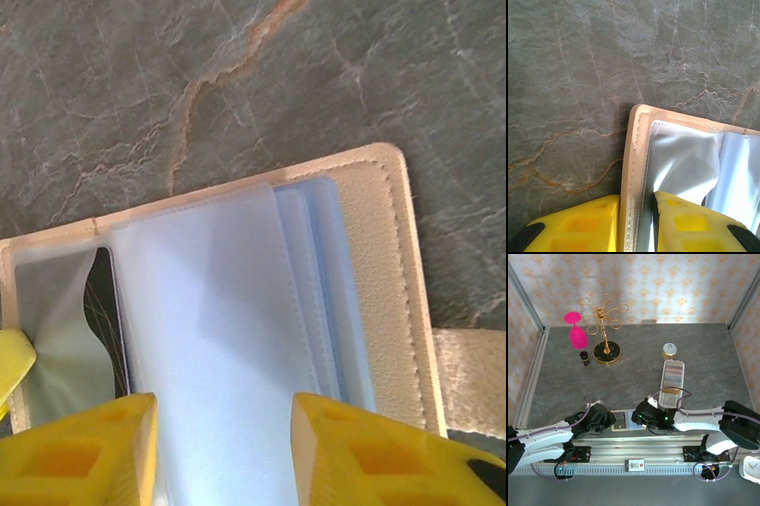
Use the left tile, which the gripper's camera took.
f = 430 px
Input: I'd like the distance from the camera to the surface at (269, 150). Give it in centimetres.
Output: It's about 11.2cm away.
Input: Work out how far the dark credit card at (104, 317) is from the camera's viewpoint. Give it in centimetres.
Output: 14.2cm, roughly.
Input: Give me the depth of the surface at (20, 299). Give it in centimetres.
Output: It's 16.6cm away.
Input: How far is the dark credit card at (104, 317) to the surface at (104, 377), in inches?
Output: ~0.9in
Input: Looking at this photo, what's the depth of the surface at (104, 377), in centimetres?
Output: Roughly 14.6cm from the viewpoint.
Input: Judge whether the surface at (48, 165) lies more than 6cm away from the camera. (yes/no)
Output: Yes.
